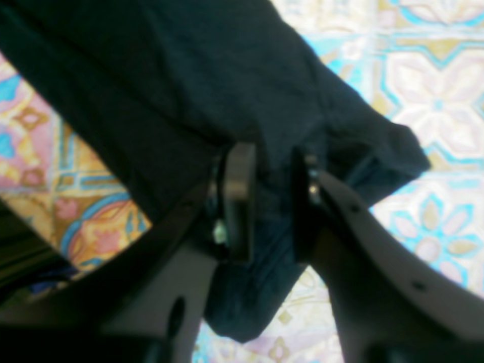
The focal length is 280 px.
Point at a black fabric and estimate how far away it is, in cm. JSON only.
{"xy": [176, 77], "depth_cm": 14.3}
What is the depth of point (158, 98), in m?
0.14
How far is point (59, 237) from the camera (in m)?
0.16
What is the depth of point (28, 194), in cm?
16.2
